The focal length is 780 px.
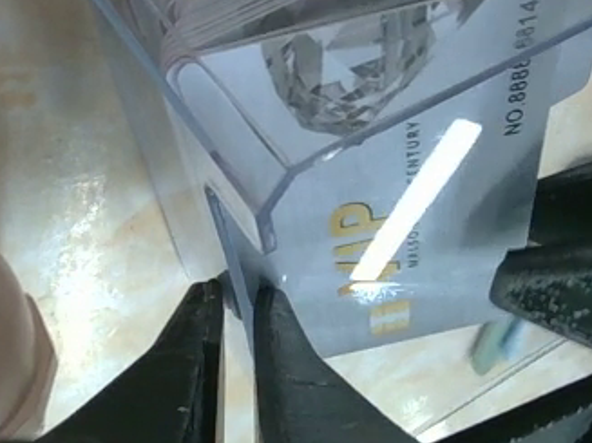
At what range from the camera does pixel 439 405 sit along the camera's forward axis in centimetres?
34.3

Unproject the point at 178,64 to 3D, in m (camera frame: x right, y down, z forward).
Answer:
(-0.016, -0.022, 0.106)

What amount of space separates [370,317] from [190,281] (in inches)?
2.21

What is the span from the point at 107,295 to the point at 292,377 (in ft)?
0.31

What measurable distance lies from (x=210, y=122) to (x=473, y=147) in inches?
1.73

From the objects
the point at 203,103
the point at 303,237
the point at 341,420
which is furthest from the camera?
the point at 303,237

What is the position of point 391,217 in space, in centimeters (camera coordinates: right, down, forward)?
(1.6, -0.1, 13.7)

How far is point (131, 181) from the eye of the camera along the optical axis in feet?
0.53

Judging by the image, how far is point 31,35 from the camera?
0.13 metres

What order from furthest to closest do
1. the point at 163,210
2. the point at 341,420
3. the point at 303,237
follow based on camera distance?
the point at 163,210 → the point at 303,237 → the point at 341,420

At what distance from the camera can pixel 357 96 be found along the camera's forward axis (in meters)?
0.12

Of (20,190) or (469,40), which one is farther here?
(20,190)

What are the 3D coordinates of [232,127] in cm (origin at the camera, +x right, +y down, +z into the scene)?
(-1.0, -1.4, 11.6)

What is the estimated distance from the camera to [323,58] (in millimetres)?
112

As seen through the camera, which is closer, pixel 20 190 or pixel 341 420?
pixel 341 420

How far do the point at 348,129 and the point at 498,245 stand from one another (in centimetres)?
4.3

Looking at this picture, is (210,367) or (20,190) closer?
(210,367)

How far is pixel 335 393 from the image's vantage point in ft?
0.31

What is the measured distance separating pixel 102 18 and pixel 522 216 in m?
0.08

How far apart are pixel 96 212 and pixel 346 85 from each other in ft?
0.23

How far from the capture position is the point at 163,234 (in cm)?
17.8

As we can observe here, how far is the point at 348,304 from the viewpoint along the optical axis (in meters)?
0.15

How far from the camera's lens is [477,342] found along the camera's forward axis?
0.32m
